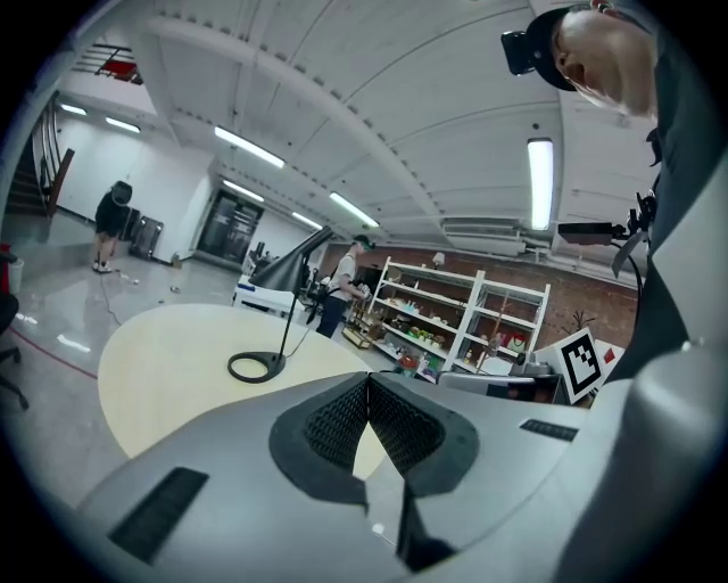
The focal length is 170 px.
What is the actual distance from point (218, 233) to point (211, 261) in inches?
37.08

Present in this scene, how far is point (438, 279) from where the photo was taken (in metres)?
3.408

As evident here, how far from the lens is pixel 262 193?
4130 mm

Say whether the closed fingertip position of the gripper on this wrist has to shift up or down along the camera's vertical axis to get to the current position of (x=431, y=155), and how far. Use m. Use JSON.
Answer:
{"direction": "up", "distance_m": 1.699}

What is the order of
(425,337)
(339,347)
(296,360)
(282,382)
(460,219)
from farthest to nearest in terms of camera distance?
(425,337) → (460,219) → (339,347) → (296,360) → (282,382)

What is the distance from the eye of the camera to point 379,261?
4.974 m

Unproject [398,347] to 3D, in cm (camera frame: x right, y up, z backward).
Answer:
(72.3, -118.4, -340.1)

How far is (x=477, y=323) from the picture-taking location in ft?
8.770

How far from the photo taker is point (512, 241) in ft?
6.845

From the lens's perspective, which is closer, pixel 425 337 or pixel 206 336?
pixel 206 336

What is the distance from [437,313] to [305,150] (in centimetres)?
384.5

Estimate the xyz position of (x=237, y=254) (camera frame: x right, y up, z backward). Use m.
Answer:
(-4.232, 1.209, -4.931)

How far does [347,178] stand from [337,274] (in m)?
2.137

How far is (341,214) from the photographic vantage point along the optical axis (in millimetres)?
4621

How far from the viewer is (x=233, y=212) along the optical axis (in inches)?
180.97

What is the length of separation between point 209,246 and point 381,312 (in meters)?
5.790

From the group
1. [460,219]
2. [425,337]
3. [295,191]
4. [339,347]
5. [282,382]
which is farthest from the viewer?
[295,191]

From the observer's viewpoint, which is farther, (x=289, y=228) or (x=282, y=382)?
(x=289, y=228)

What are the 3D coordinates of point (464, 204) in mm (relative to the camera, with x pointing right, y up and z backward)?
(1585, 1354, -2303)

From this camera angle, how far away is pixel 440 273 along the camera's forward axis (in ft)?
9.520

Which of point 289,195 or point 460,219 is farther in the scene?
point 289,195

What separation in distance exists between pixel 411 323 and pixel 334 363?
3.108 m

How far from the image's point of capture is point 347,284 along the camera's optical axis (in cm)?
180.5

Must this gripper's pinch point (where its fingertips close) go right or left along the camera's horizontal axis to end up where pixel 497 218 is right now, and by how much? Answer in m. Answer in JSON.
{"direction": "right", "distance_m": 1.833}

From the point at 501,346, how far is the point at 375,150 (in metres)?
2.974

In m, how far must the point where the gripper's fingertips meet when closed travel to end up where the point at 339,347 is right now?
0.884

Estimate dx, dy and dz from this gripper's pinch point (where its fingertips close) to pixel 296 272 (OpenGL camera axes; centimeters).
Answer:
(-20.1, 10.5, -36.2)
